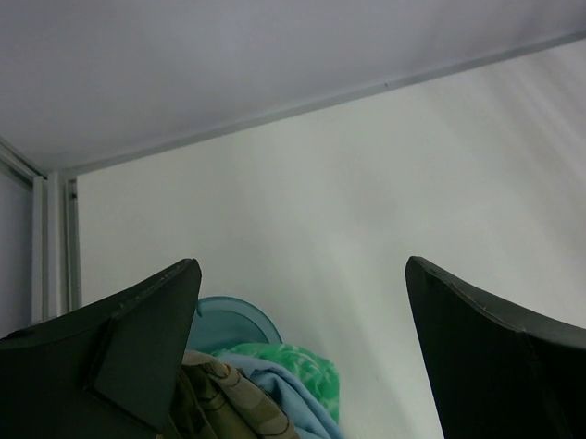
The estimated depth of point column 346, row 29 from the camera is 53.6cm.
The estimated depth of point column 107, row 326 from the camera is 8.3cm.
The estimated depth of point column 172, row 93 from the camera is 54.2cm.
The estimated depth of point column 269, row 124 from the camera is 61.6cm.
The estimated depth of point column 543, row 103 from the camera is 59.9cm.
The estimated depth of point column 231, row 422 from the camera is 21.5cm.
